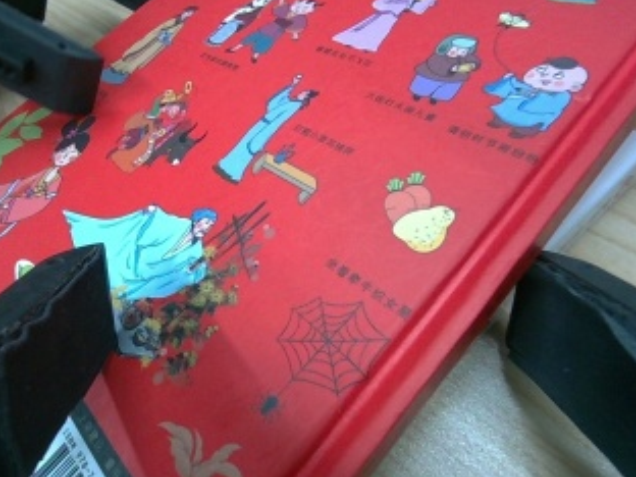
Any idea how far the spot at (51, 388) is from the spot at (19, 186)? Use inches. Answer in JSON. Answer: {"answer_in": 3.5}
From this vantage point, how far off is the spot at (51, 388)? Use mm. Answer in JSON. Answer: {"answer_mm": 62}
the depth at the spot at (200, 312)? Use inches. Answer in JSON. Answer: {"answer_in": 3.3}
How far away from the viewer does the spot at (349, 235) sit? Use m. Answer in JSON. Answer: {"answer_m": 0.084}
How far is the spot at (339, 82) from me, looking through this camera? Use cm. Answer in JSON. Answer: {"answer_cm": 10.7}
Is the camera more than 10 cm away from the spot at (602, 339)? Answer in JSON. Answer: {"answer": false}
